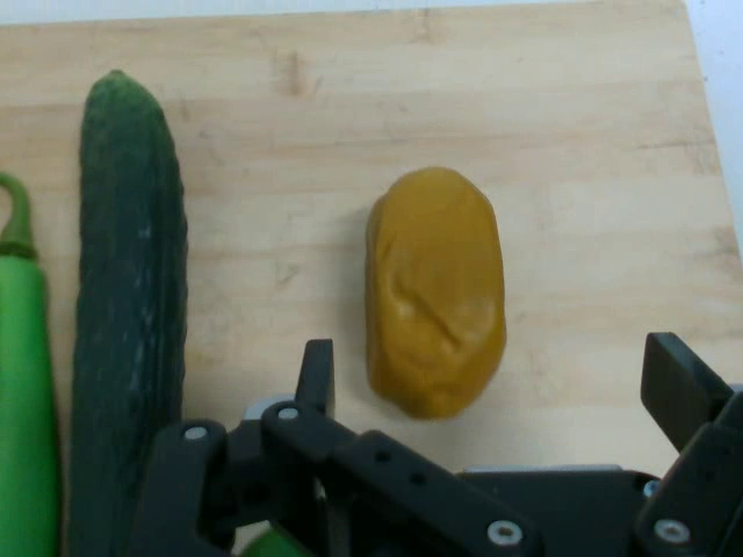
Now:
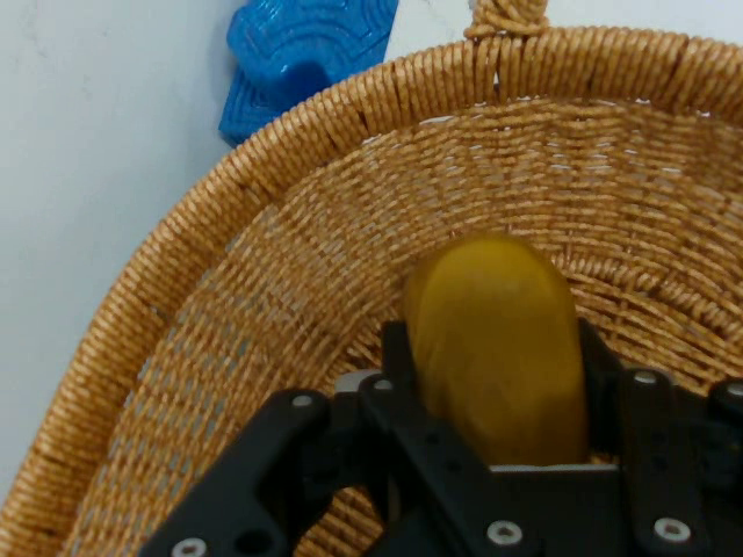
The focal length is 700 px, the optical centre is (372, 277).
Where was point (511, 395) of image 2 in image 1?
out of view
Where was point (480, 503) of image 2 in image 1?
on the gripper
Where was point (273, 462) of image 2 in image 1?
on the gripper
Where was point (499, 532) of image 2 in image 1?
on the gripper
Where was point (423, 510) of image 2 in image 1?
on the gripper
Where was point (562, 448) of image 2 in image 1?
out of view
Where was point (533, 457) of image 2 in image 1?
out of view
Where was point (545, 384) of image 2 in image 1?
out of view
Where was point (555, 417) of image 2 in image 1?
out of view
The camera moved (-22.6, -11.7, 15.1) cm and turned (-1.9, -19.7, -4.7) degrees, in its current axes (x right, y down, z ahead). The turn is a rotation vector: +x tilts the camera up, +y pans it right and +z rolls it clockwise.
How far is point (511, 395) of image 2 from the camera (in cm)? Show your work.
Same point in image 1: out of view, so can't triangulate
Estimated depth ≈ 15.4 cm
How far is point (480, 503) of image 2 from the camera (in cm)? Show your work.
Same point in image 1: it moves with the camera, so can't triangulate
Estimated depth ≈ 10.0 cm
